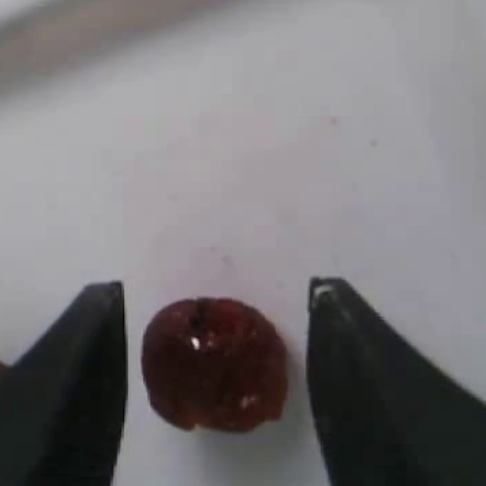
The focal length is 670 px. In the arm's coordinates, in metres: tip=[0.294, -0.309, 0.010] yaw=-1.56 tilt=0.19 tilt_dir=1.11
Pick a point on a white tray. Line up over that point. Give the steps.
White tray: pixel (320, 100)
Going straight down, the gripper lands at: (226, 299)
Error right in the image ≈ 0.015 m
Error up in the image ≈ 0.038 m
Image right, in the arm's axes = (cos(yaw), sin(yaw)) = (cos(-1.56), sin(-1.56)) = (0.011, -1.000)
Image up, in the arm's axes = (-sin(yaw), cos(yaw)) = (1.000, 0.011)
Move = error right × image right + error up × image up = 0.015 × (0.011, -1.000) + 0.038 × (1.000, 0.011) = (0.038, -0.015) m
Goal = tip + move = (0.294, -0.309) + (0.038, -0.015) = (0.332, -0.324) m
Distance to move = √(0.038² + (-0.015)²) = 0.041 m
Lined up before moving (within 0.02 m)? 0.041 ≥ 0.02, so no
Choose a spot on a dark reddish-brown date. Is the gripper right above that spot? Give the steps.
Dark reddish-brown date: pixel (215, 362)
Going straight down, the gripper lands at: (226, 299)
Error right in the image ≈ -0.001 m
Error up in the image ≈ -0.009 m
Image right, in the arm's axes = (cos(yaw), sin(yaw)) = (cos(-1.56), sin(-1.56)) = (0.011, -1.000)
Image up, in the arm's axes = (-sin(yaw), cos(yaw)) = (1.000, 0.011)
Move = error right × image right + error up × image up = -0.001 × (0.011, -1.000) + (-0.009) × (1.000, 0.011) = (-0.009, 0.001) m
Goal = tip + move = (0.294, -0.309) + (-0.009, 0.001) = (0.285, -0.308) m
Distance to move = √((-0.009)² + 0.001²) = 0.009 m
Lined up (within 0.02 m)? 0.009 < 0.02, so yes
